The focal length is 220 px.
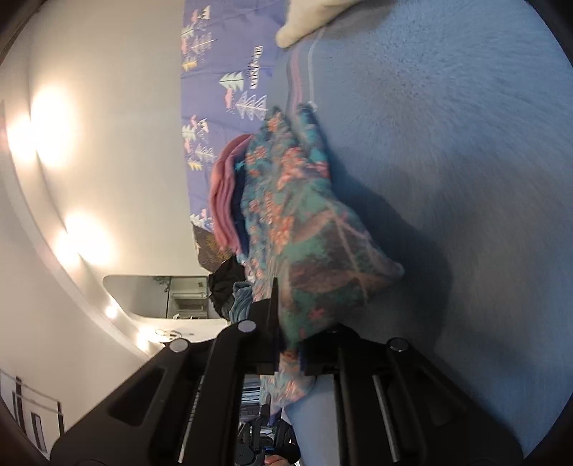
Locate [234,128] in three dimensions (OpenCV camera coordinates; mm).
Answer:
(-212, -401, 816)

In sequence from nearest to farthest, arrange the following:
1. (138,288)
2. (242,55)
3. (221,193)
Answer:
(221,193), (242,55), (138,288)

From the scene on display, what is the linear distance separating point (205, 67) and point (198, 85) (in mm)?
109

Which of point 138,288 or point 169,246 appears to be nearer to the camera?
point 169,246

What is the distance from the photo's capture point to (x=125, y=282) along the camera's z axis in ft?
8.403

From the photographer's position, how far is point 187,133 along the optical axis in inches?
42.97

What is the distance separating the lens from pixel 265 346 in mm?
74

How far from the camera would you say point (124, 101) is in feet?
2.955

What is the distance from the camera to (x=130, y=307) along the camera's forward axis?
2.611 meters

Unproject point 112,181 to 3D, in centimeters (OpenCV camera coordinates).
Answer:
(-127.0, -33.2, 121.2)

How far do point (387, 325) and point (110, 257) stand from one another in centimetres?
240.8

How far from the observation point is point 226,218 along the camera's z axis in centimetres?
42.9

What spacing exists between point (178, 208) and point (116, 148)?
0.657 meters

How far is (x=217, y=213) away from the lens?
431mm

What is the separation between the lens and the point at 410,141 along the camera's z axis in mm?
68

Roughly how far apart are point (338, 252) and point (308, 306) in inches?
0.94

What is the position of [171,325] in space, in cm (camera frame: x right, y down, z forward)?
(-178.3, 151.6, 282.8)

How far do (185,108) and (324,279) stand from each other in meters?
1.280

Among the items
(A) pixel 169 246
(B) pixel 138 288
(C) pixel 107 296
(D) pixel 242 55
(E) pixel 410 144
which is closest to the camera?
(E) pixel 410 144

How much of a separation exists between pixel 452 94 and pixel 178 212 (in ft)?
5.587

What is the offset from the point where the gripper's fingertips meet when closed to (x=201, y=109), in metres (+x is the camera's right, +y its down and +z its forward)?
(-0.428, -0.619, 0.796)

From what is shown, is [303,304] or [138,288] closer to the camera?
[303,304]

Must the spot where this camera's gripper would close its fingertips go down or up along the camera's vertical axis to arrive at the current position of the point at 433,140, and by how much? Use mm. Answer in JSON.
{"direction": "up", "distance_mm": 65}

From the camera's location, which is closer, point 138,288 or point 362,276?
point 362,276

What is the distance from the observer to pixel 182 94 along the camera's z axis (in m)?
0.965

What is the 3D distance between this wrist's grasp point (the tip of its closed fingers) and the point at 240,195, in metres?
0.299

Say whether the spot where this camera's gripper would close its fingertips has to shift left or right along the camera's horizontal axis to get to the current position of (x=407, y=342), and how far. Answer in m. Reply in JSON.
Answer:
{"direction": "right", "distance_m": 0.044}
